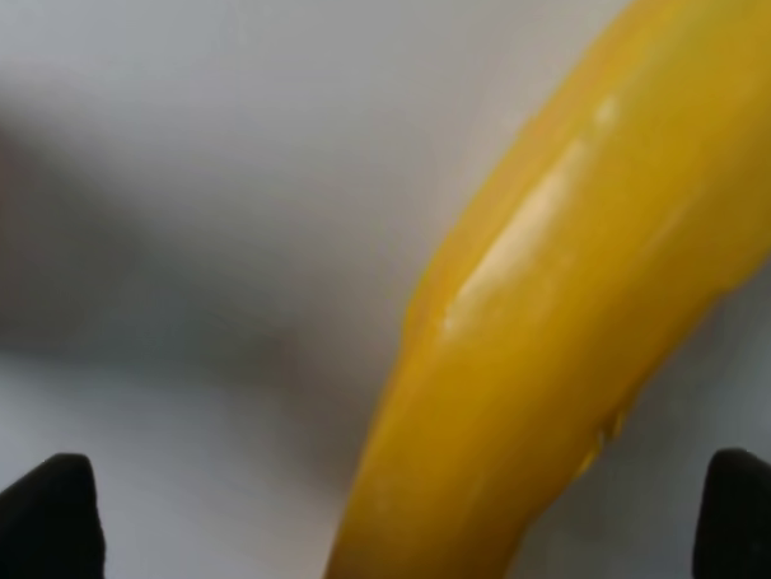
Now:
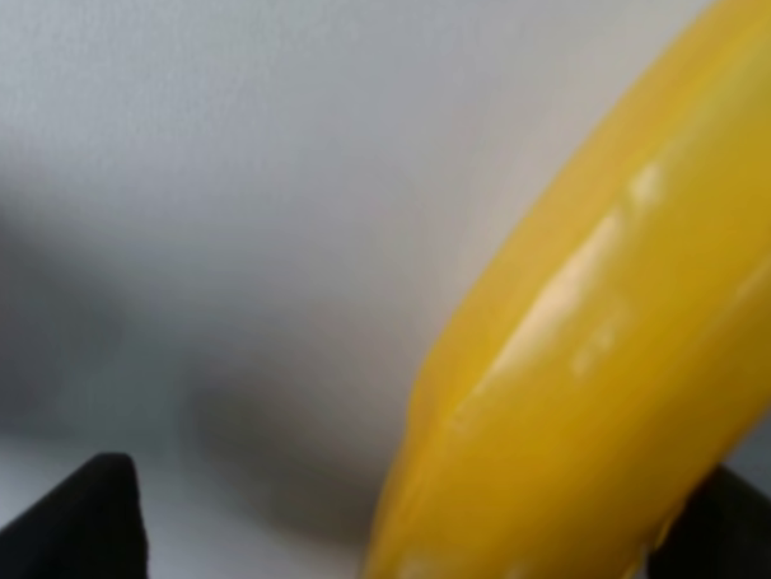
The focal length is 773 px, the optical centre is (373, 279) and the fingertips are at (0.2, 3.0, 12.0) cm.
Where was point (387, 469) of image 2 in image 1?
[383, 383]
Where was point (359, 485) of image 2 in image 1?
[359, 403]
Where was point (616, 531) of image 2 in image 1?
[573, 421]
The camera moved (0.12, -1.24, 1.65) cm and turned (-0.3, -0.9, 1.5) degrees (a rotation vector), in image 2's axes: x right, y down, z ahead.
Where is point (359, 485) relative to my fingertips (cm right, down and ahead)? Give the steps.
Same point in image 1: (359, 403)
Lens distortion: small
Without the rotation = (359, 403) rotated by (0.3, 0.9, -1.5) degrees = (374, 399)
Shift in y = 399 - 485 = -86 px
Pixels from centre = 399 - 279 = 120 px
Depth = (focal length * move down - pixels from centre * move ahead) / shift = (773 * (-1.24) - 120 * 1.65) / (-86) = (-958.52 - 198) / (-86) = -1156.52 / (-86) = 13.4 cm
Right of the camera = (x - centre x) * depth / focal length = (359 - 373) * 13.4 / 773 = -0.2 cm
Down from the camera = (y - centre y) * depth / focal length = (485 - 279) * 13.4 / 773 = 3.6 cm
From the fingertips = (right, down, depth) - fingertips = (-0.2, 3.6, 13.4) - (0.2, 3.0, 12.0) = (-0.4, 0.6, 1.4) cm
Between the fingers? maybe
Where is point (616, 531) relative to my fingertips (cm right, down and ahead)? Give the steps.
Same point in image 1: (573, 421)
Lens distortion: small
Without the rotation = (573, 421) rotated by (0.3, 0.9, -1.5) degrees = (589, 412)
Shift in y = 412 - 531 = -119 px
Pixels from centre = 412 - 279 = 133 px
Depth = (focal length * move down - pixels from centre * move ahead) / shift = (773 * (-1.24) - 133 * 1.65) / (-119) = (-958.52 - 219.45) / (-119) = -1177.97 / (-119) = 9.9 cm
Right of the camera = (x - centre x) * depth / focal length = (616 - 373) * 9.9 / 773 = 3.1 cm
Down from the camera = (y - centre y) * depth / focal length = (531 - 279) * 9.9 / 773 = 3.2 cm
From the fingertips = (right, down, depth) - fingertips = (3.1, 3.2, 9.9) - (0.2, 3.0, 12.0) = (2.9, 0.2, -2.1) cm
Between the fingers? maybe
